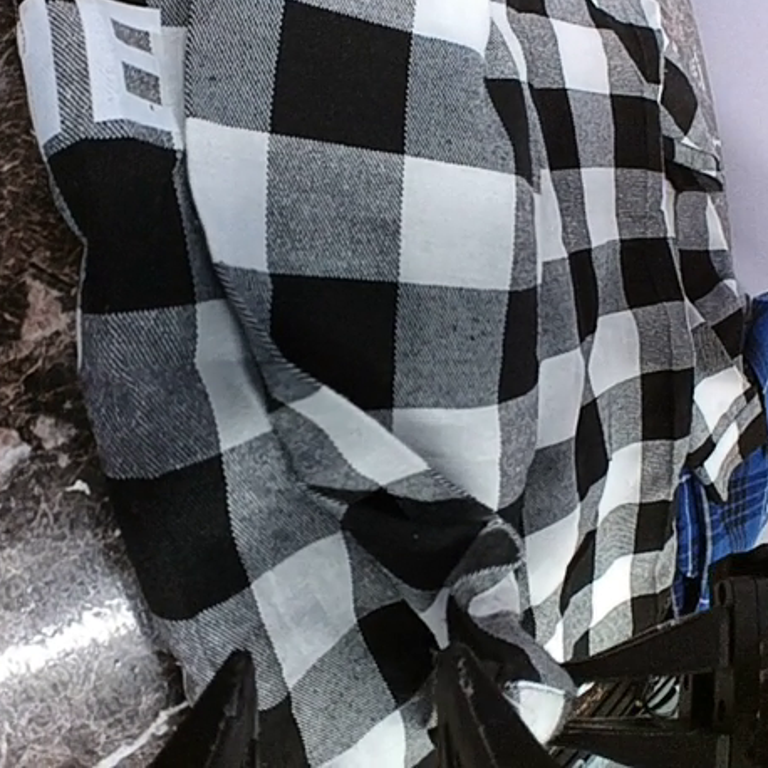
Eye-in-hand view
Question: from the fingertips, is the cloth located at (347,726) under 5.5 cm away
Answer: No

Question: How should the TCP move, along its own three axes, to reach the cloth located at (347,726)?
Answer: 0.1 cm to the right, 8.4 cm down and 3.7 cm forward

